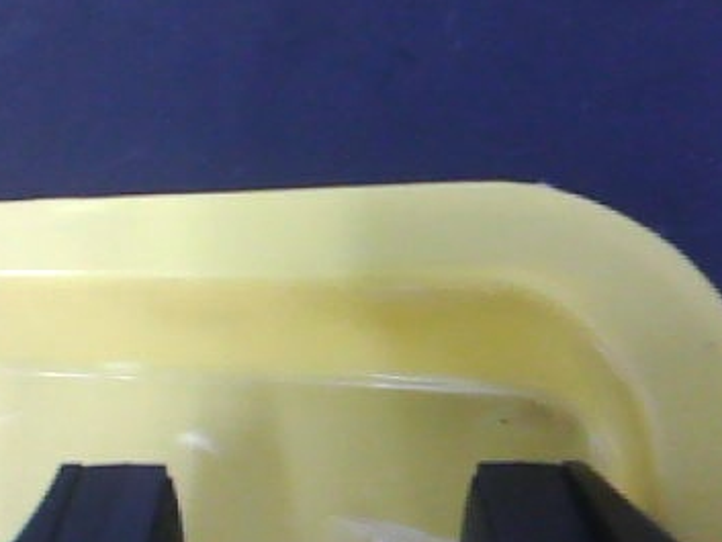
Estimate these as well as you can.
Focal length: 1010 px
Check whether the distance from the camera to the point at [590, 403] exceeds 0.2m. No
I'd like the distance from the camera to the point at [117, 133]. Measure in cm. It's about 19.8cm away.
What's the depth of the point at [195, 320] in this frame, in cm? Depth: 15.3cm.
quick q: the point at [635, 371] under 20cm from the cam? Yes
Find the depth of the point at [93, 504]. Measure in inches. It's 3.8in away.
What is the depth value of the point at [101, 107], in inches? It's 7.9in away.
